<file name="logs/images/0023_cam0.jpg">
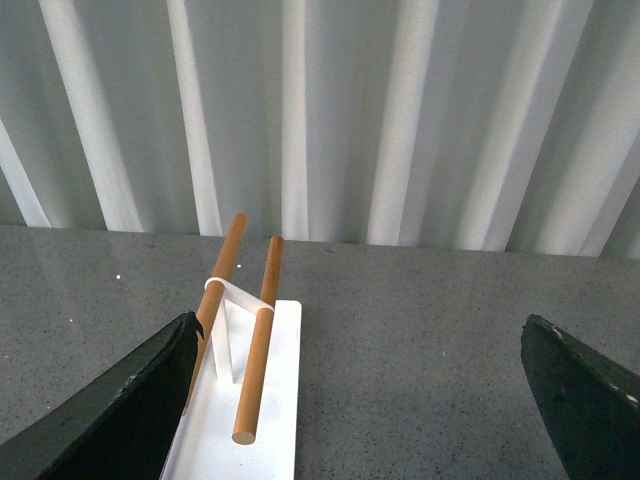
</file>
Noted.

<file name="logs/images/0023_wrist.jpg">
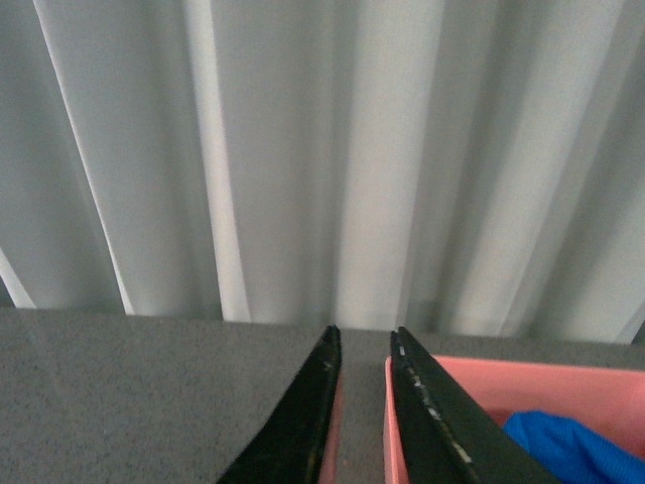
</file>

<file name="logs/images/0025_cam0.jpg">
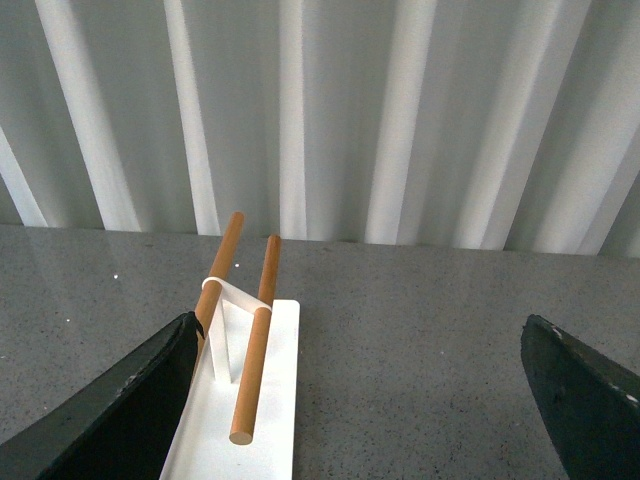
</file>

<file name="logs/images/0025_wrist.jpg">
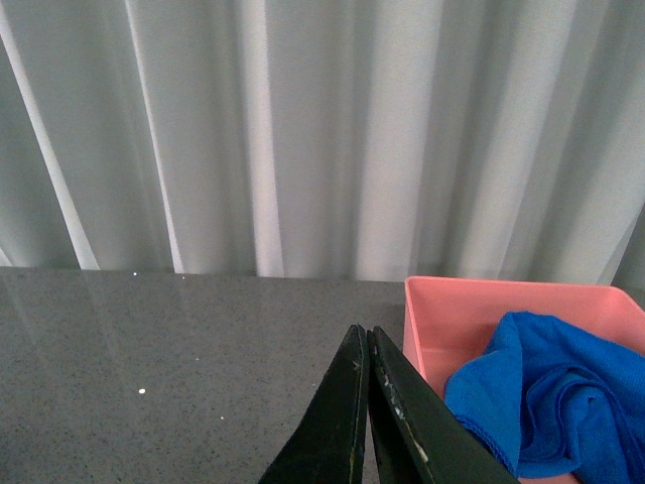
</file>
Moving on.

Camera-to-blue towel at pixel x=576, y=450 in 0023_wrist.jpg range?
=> Approximately 0.324 m.
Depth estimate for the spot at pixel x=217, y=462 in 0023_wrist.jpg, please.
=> 0.386 m or so.
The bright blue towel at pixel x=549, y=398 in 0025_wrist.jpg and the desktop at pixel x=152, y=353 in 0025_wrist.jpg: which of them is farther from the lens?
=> My answer is the desktop.
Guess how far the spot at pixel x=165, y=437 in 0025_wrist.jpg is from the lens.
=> The camera is 0.399 m from the spot at pixel x=165, y=437 in 0025_wrist.jpg.
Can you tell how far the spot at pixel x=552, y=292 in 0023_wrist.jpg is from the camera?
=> The spot at pixel x=552, y=292 in 0023_wrist.jpg sits about 0.564 m away.
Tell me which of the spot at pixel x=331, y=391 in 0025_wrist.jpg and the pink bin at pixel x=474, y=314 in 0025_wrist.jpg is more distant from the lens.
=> The pink bin at pixel x=474, y=314 in 0025_wrist.jpg is deeper.
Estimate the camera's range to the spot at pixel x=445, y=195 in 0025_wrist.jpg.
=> The depth is 0.617 m.
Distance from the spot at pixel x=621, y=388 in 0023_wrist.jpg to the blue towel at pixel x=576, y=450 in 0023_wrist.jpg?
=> I'd say 0.090 m.
